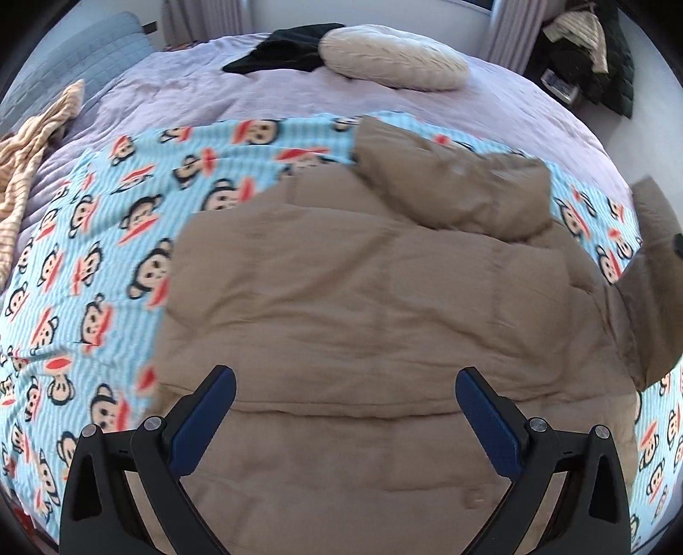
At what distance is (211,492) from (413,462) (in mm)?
146

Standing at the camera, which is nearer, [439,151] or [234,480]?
[234,480]

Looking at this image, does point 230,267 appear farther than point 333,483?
Yes

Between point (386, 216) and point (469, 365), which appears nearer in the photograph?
point (469, 365)

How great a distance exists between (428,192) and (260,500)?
0.918 feet

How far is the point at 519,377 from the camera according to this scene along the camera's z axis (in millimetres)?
175

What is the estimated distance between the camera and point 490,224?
22.4 centimetres

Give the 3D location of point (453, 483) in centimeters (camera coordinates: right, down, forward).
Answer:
(7.7, 13.6, 13.8)

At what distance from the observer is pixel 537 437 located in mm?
53

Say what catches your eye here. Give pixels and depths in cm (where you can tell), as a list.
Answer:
- round cream cushion (392,57)
- light-blue blanket (97,238)
- tan padded jacket (363,307): 18.8 cm
- black garment (285,49)
- beige striped cloth (29,162)
- lilac bedspread (265,98): 39.5 cm

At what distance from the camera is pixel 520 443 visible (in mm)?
54

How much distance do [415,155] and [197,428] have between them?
0.255 meters

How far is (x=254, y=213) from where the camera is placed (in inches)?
8.38

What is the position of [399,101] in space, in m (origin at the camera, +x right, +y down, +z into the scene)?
(0.099, -0.338, 0.373)

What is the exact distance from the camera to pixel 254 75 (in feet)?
1.541

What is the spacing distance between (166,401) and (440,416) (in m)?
0.217

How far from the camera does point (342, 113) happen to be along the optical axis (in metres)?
0.358

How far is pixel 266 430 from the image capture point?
15.9 centimetres
